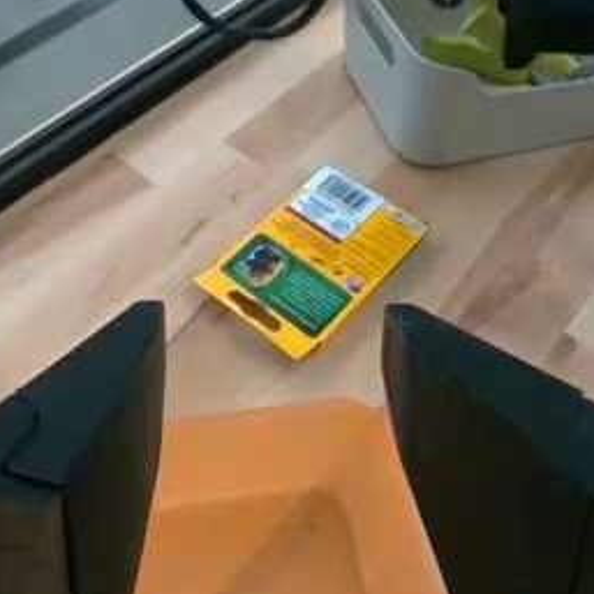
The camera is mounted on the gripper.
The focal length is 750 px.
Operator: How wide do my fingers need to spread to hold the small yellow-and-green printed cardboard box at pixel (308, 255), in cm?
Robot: 6.9 cm
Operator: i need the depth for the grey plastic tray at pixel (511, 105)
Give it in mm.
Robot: 412 mm
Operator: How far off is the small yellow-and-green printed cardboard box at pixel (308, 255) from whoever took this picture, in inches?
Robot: 15.5 in
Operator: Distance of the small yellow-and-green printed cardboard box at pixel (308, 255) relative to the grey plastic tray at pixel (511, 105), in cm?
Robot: 14.2 cm
